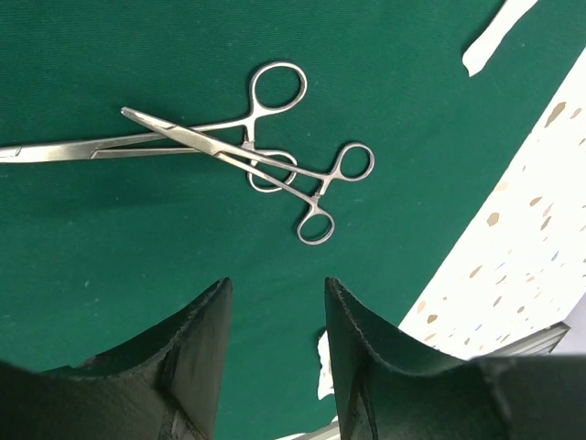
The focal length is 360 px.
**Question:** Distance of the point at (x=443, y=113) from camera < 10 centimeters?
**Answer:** no

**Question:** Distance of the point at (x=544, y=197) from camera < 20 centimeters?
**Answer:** no

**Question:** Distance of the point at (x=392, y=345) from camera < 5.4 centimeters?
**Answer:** no

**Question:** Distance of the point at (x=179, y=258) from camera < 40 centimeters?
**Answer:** yes

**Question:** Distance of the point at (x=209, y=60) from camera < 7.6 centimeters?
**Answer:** no

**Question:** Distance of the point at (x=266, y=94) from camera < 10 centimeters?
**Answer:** no

